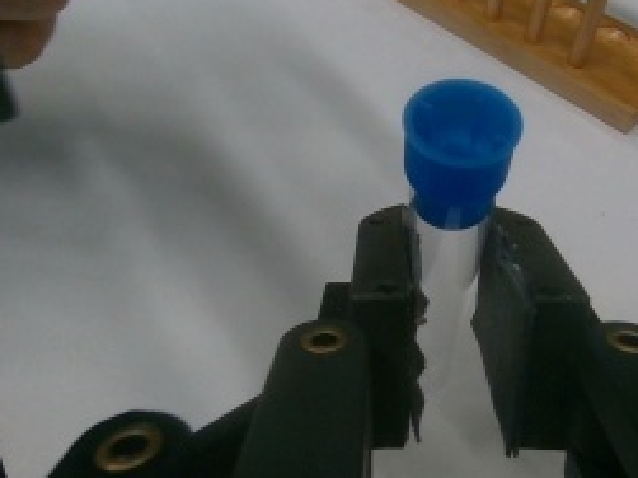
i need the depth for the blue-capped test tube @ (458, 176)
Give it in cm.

6.6

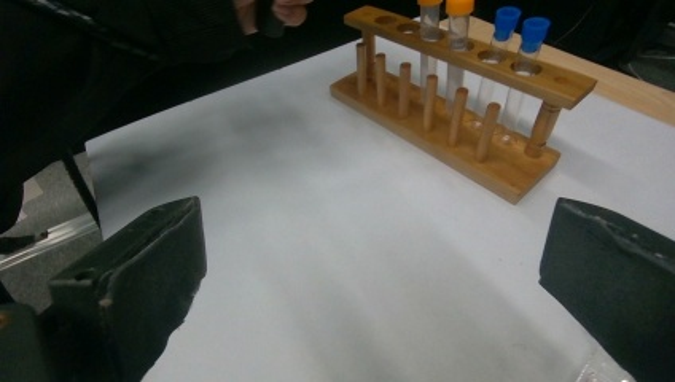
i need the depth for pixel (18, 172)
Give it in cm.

27.8

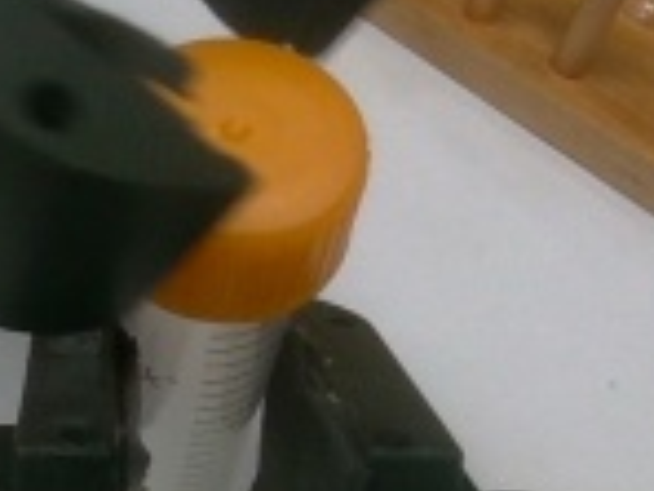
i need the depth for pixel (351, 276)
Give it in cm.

25.1

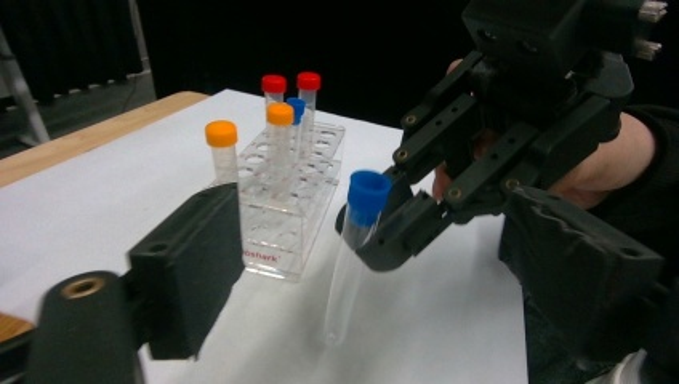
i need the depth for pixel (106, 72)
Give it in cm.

213.2

